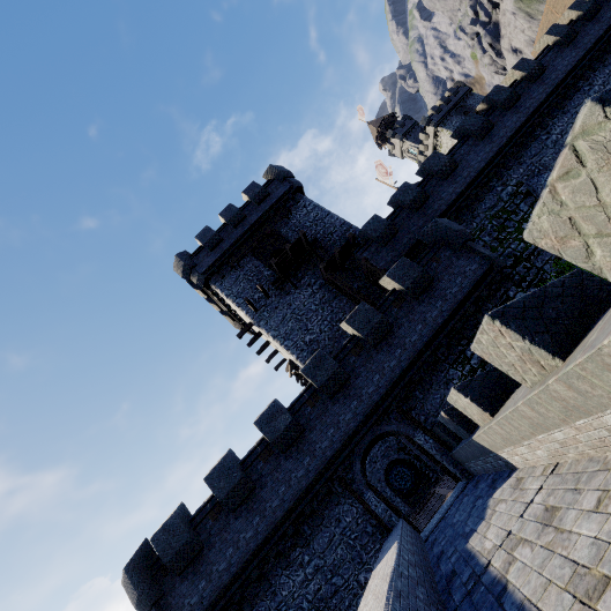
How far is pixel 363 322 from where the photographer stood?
54.8 feet

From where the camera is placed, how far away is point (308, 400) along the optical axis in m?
16.3

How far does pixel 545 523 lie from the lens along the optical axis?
4.84m

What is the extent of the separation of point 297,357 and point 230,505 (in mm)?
9639

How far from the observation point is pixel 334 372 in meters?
16.1

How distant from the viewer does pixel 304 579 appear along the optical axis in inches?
549

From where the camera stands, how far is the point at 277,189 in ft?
93.8

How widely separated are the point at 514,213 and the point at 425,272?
880 cm

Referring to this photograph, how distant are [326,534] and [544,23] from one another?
61.4 metres

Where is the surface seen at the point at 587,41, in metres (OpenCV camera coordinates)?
(19.37, -18.18, 25.10)

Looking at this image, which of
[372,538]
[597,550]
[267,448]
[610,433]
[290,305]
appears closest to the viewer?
[597,550]

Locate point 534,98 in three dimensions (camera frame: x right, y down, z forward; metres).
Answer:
(15.04, -13.60, 24.07)

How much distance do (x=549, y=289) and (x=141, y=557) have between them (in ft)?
58.5

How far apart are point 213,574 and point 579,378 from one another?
15711mm

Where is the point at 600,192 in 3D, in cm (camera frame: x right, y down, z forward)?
(192, -74, 238)

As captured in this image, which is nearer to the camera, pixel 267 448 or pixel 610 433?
pixel 610 433

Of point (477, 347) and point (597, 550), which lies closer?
point (597, 550)

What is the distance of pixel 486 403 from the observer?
7809mm

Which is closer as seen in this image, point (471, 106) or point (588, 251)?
point (588, 251)

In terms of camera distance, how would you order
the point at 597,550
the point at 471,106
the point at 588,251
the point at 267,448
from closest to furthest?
the point at 588,251 < the point at 597,550 < the point at 267,448 < the point at 471,106

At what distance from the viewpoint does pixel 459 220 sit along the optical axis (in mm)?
21979

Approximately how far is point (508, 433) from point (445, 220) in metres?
13.9

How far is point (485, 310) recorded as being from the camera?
1663 centimetres
